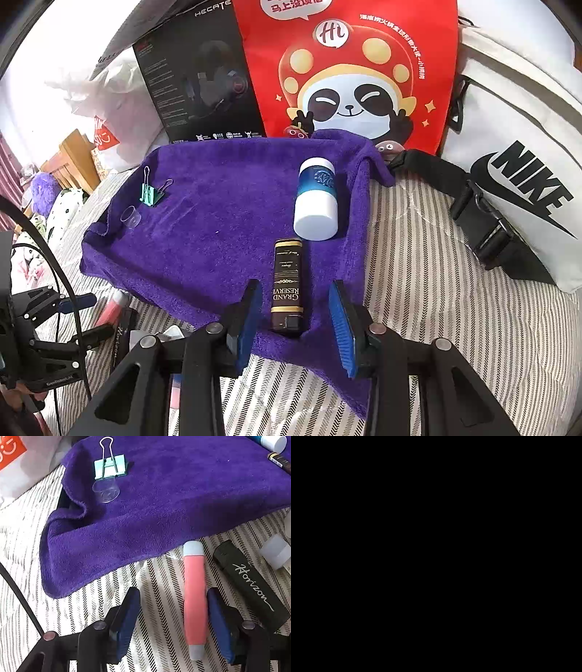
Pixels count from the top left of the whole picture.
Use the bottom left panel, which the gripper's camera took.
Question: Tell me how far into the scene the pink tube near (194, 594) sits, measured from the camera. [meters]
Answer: The pink tube near (194, 594) sits about 0.112 meters away.

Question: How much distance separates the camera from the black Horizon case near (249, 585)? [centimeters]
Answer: That's 10.5 centimeters.

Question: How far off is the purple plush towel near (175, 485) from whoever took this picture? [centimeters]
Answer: Looks like 17.3 centimeters.

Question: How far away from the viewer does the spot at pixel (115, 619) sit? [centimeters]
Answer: I'd say 8.7 centimeters.

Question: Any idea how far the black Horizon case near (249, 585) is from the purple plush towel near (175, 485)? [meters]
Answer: 0.124 meters

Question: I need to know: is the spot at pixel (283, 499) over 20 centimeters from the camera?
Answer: No.

